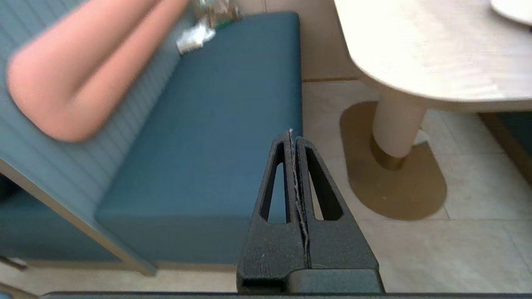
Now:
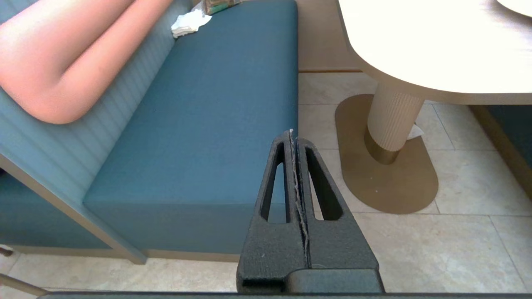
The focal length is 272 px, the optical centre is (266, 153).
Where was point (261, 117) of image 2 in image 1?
[266, 128]
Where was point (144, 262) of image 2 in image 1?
[154, 274]
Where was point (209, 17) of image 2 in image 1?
[214, 33]
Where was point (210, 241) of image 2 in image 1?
[219, 252]
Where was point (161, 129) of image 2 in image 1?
[169, 142]
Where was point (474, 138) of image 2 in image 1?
[482, 142]
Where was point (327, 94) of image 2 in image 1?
[331, 103]
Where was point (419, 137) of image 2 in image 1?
[426, 142]
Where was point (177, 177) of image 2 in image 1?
[185, 189]
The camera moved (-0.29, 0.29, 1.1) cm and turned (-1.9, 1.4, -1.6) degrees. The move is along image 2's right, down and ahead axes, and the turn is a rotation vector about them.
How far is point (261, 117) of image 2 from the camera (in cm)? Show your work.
Match in image 1: (266, 128)
Lens distortion: small
With the camera's turn undone = (266, 128) rotated by (1.9, -1.4, 1.6) degrees = (260, 119)
Parallax in y = 119 - 117 = 2 px, too small to triangulate
Estimated depth: about 74.7 cm
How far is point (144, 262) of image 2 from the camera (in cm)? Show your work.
Match in image 1: (154, 274)
Lens distortion: small
With the camera's turn undone = (154, 274) rotated by (1.9, -1.4, 1.6) degrees = (145, 261)
Parallax in x = 145 - 144 = 1 px, too small to triangulate
Estimated depth: about 96.3 cm
